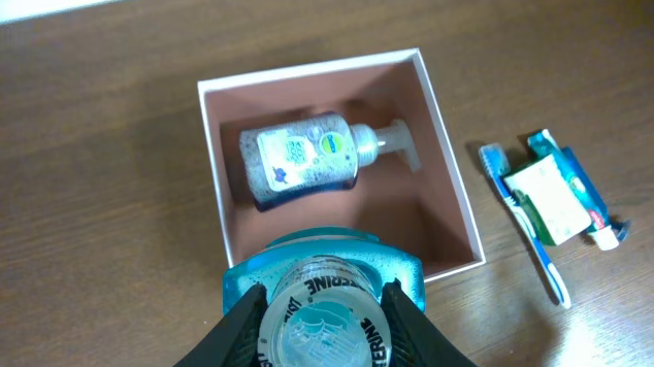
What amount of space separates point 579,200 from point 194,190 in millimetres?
411

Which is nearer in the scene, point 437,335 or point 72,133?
point 437,335

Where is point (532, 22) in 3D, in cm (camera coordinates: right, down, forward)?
(27.0, -21.2, 43.3)

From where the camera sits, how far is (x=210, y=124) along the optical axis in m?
0.265

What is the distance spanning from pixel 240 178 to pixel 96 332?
0.189 metres

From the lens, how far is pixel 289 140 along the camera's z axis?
0.309 m

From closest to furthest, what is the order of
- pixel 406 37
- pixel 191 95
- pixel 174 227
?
pixel 174 227 < pixel 191 95 < pixel 406 37

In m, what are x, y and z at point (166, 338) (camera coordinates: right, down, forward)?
(-0.147, 0.143, 0.306)

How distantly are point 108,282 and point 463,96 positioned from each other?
1.395 feet

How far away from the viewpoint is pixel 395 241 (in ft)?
1.140

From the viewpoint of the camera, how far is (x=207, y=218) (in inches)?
13.09

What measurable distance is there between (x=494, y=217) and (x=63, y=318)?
0.438 meters

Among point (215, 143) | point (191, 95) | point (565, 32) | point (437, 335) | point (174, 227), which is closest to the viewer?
point (437, 335)

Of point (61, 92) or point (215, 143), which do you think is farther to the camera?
point (61, 92)

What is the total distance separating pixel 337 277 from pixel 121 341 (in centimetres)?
31.2

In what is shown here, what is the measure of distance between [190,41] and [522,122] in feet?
1.303

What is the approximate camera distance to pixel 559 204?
347 mm

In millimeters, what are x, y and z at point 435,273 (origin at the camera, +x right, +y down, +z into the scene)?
(84, 70, 259)

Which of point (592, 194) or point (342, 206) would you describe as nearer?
point (342, 206)

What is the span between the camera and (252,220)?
0.337 m

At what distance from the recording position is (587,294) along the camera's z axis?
36.4 cm

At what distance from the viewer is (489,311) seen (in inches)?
13.66

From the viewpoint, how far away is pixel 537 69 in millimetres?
419
